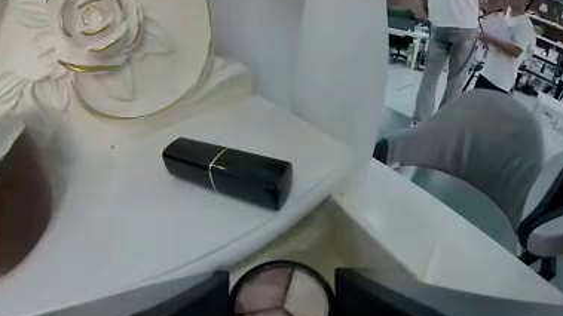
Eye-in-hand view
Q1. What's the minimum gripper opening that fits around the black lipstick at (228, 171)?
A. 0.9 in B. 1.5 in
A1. A

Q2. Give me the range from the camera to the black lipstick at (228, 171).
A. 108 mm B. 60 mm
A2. A

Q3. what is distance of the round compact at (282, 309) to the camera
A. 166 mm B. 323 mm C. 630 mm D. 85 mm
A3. D

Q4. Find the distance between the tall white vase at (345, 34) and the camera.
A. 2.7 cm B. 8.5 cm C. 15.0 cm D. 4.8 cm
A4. C

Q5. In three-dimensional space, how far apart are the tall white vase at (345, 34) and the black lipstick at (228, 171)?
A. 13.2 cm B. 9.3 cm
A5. A

